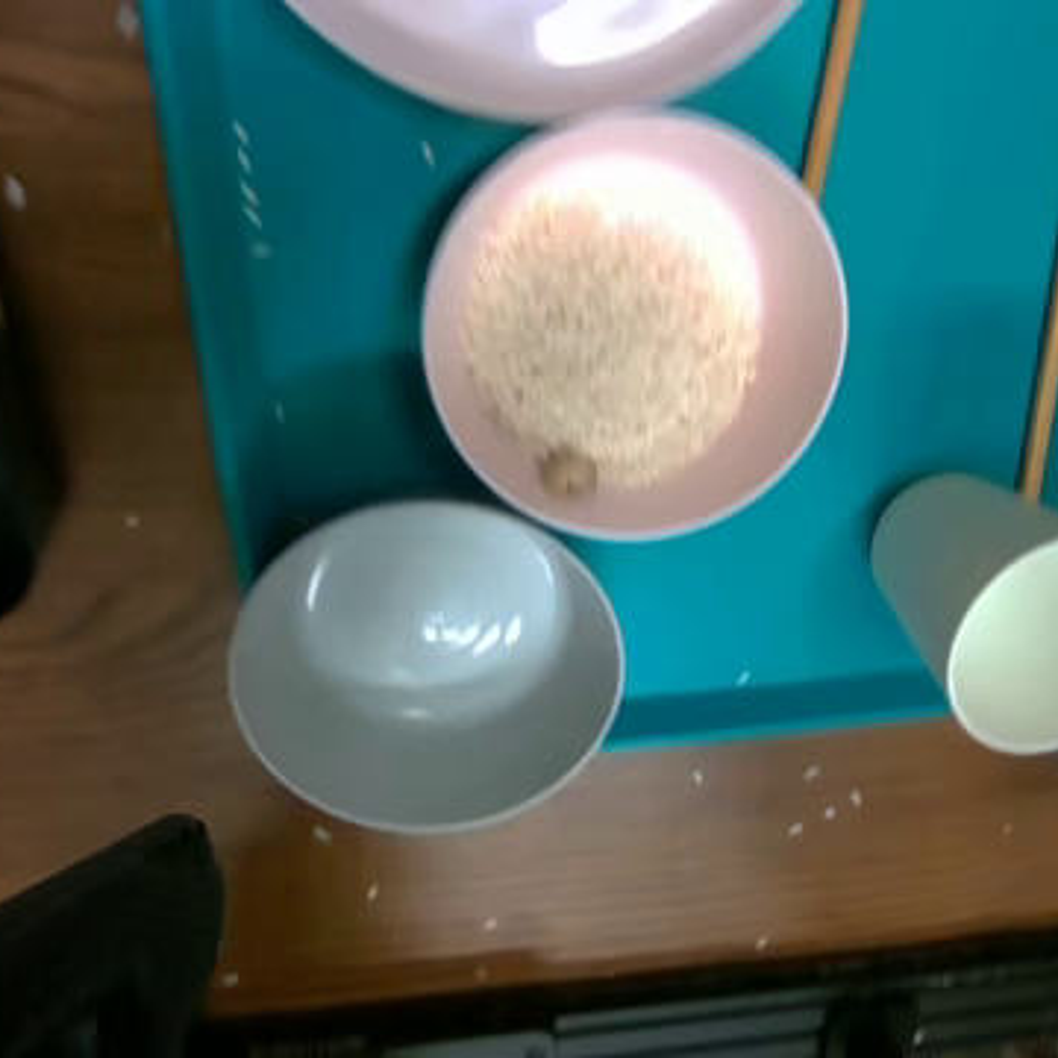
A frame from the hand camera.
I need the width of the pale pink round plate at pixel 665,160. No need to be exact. 119 mm
